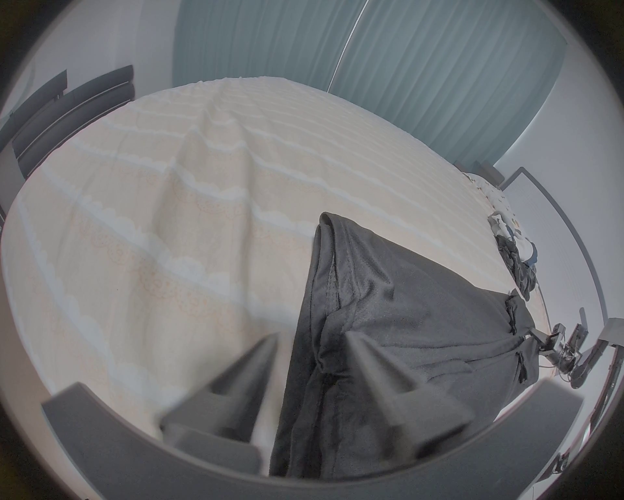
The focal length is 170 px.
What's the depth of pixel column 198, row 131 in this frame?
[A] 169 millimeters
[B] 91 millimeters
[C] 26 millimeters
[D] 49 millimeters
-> [A] 169 millimeters
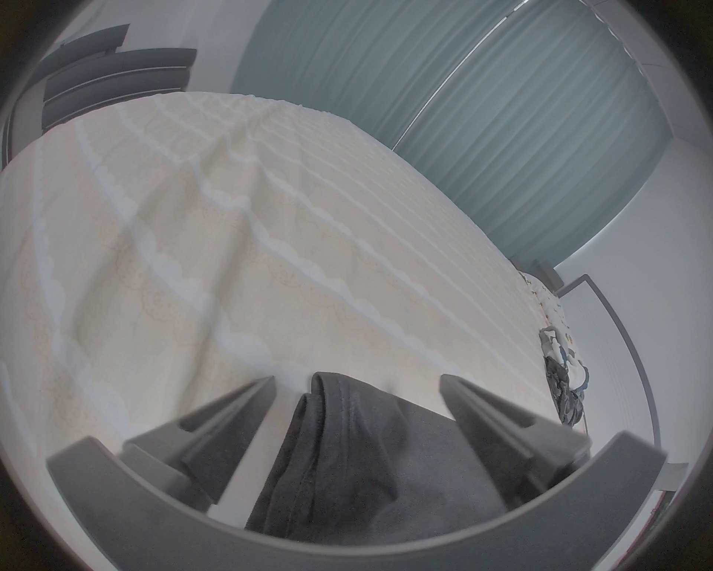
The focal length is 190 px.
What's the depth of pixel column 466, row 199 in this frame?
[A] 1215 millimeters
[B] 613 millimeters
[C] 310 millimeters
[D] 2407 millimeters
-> [A] 1215 millimeters
